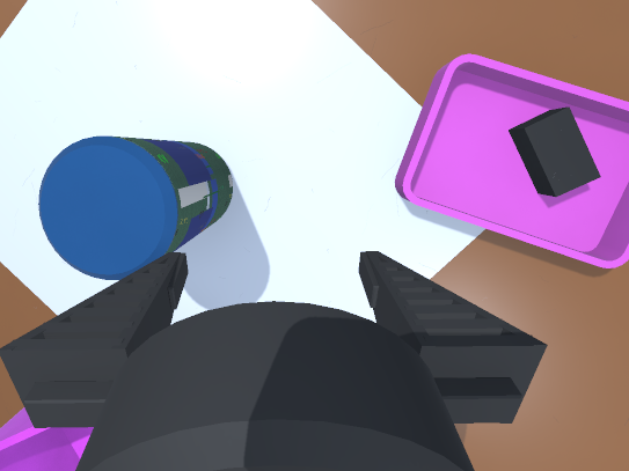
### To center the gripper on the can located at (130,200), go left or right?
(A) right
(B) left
(B) left

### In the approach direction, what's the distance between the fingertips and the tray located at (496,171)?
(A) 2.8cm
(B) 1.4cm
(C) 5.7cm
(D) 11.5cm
(D) 11.5cm

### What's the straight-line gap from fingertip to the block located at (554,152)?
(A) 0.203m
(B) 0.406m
(A) 0.203m

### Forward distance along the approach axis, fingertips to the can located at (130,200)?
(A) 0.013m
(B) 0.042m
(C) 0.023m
(C) 0.023m

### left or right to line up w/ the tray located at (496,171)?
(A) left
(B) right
(B) right

